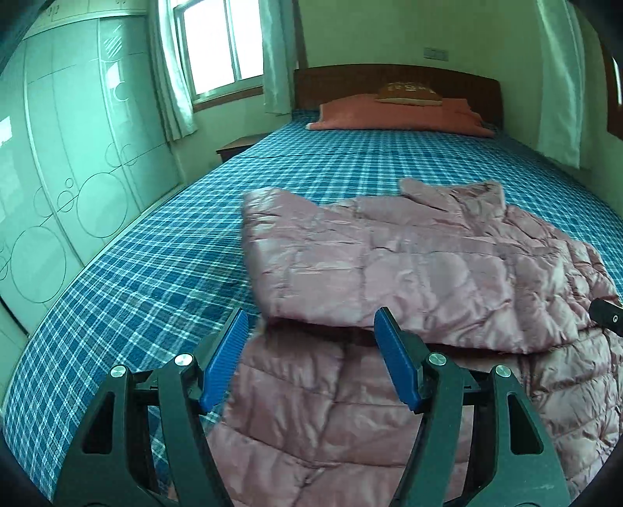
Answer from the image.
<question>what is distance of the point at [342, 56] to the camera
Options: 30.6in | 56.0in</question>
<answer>56.0in</answer>
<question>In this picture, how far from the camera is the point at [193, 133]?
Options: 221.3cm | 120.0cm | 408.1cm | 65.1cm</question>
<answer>221.3cm</answer>
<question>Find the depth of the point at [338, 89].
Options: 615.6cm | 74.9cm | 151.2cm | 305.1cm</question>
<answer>151.2cm</answer>
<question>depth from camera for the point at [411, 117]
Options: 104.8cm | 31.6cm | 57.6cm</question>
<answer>104.8cm</answer>
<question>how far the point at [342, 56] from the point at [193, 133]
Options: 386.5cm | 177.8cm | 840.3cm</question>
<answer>177.8cm</answer>
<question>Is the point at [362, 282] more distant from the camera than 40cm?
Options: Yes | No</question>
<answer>No</answer>
